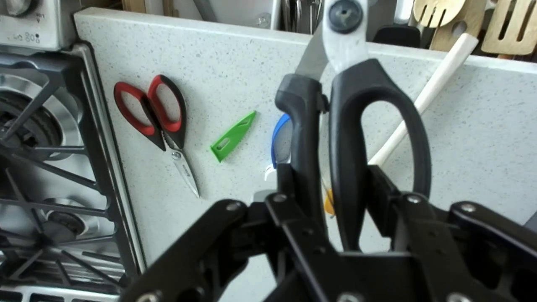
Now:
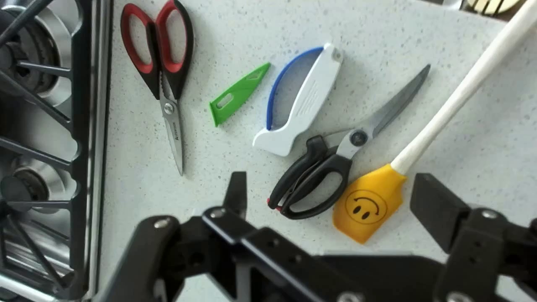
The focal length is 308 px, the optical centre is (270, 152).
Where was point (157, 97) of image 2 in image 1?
[164, 149]
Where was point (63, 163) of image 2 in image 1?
[100, 211]
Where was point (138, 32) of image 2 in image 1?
[131, 101]
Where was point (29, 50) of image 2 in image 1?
[32, 128]
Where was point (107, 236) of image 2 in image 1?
[146, 246]
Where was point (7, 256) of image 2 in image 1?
[68, 274]
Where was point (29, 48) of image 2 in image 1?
[32, 126]
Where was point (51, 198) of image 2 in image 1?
[87, 228]
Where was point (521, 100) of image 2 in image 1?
[458, 112]
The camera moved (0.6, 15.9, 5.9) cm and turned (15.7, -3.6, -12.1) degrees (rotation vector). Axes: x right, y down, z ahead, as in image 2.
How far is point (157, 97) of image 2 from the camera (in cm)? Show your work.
Same point in image 1: (164, 149)
Lens distortion: small
Without the rotation = (164, 149) rotated by (-15.7, 3.6, 12.1) degrees = (177, 213)
Shift in y = 213 − 97 = 116 px
Pixels from centre = 213 − 152 = 61 px
Depth = (focal length × move down − pixels from centre × move ahead) ÷ shift = (308 × 15.9 − 61 × 5.9) ÷ 116 = (4897.2 − 359.9) ÷ 116 = 4537.3 ÷ 116 = 39.1 cm
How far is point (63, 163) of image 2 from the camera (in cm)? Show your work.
Same point in image 1: (100, 211)
Lens distortion: small
Without the rotation = (100, 211) rotated by (-15.7, 3.6, 12.1) degrees = (95, 263)
Shift in y = 263 − 163 = 100 px
Pixels from centre = 263 − 152 = 111 px
Depth = (focal length × move down − pixels from centre × move ahead) ÷ shift = (308 × 15.9 − 111 × 5.9) ÷ 100 = (4897.2 − 654.9) ÷ 100 = 4242.3 ÷ 100 = 42.4 cm
